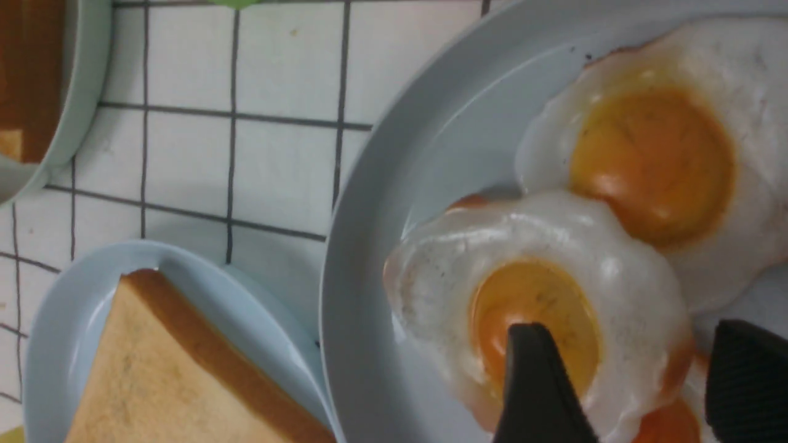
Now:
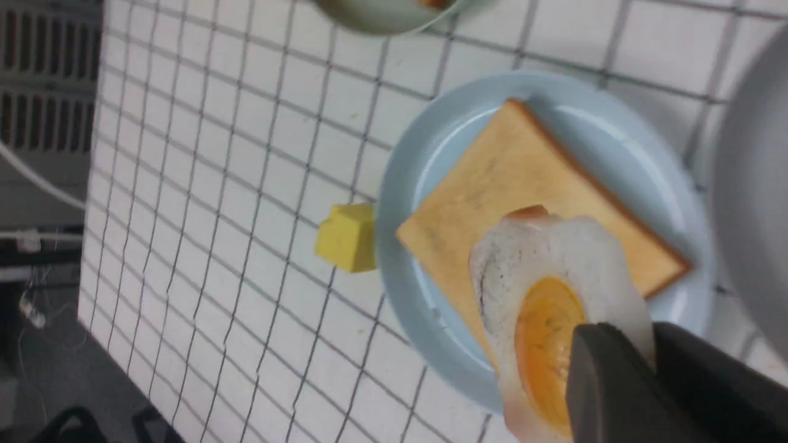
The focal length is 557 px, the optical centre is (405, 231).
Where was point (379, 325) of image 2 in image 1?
out of view
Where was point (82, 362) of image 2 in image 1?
out of view
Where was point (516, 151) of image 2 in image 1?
[145, 342]
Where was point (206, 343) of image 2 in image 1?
out of view
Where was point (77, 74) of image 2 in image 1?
out of view
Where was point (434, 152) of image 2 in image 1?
[86, 342]
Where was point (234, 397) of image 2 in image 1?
out of view
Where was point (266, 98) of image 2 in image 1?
out of view
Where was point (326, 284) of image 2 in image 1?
out of view
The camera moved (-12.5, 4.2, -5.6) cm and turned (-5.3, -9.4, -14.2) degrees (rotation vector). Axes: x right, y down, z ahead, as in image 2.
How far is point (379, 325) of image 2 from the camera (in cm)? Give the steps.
In image 1: out of view, so can't triangulate
Depth by eye ~ 37.8 cm
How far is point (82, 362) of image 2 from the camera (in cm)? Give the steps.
In image 1: out of view, so can't triangulate
Depth by eye ~ 190.5 cm
